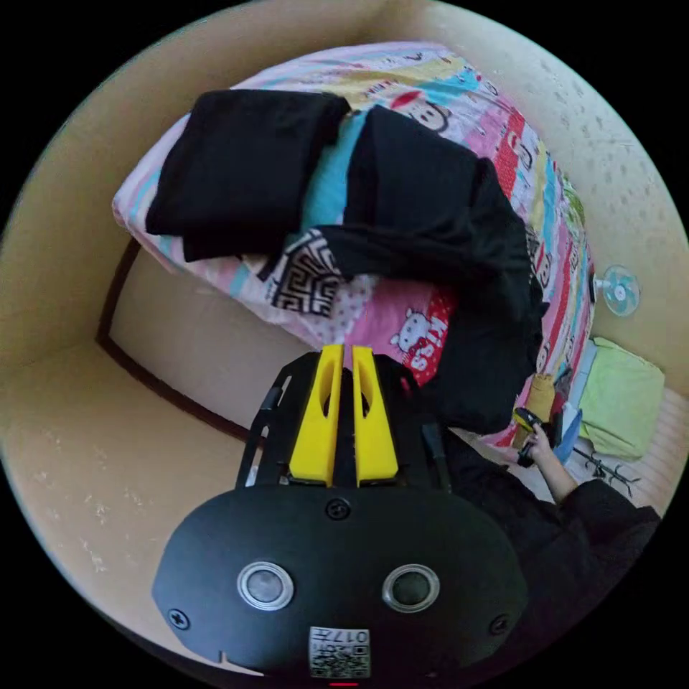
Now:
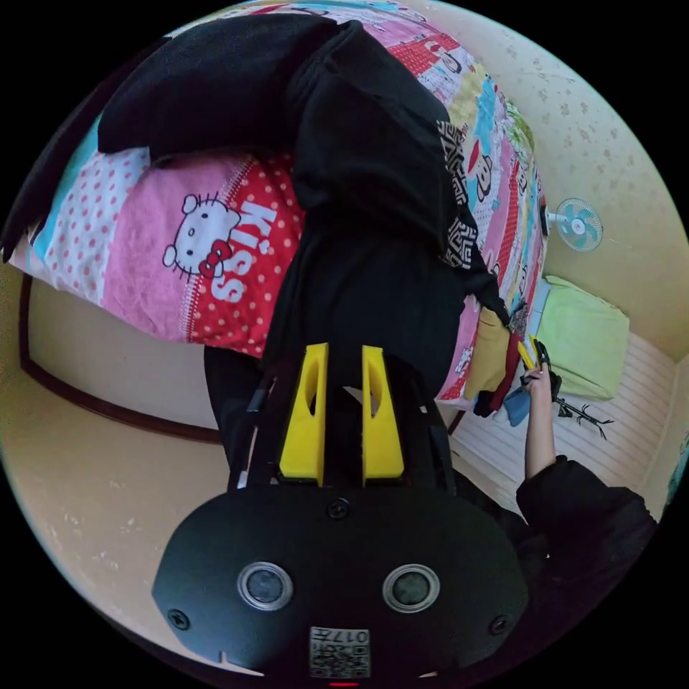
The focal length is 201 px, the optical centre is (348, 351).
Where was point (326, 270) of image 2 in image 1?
[462, 359]
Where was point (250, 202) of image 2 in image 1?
[435, 318]
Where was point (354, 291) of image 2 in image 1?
[470, 371]
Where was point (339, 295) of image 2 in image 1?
[464, 372]
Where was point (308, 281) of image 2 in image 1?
[454, 365]
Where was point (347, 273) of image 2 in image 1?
[470, 361]
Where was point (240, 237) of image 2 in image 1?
[430, 339]
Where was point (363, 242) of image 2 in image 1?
[479, 345]
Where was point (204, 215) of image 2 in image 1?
[415, 322]
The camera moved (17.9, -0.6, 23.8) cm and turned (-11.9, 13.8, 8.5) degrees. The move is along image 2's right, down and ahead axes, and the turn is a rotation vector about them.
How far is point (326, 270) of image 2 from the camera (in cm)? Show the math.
Same point in image 1: (462, 359)
Lens distortion: too large to triangulate
Estimated depth ≈ 23.7 cm
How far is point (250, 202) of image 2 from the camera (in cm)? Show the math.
Same point in image 1: (435, 318)
Lens distortion: too large to triangulate
Estimated depth ≈ 17.5 cm
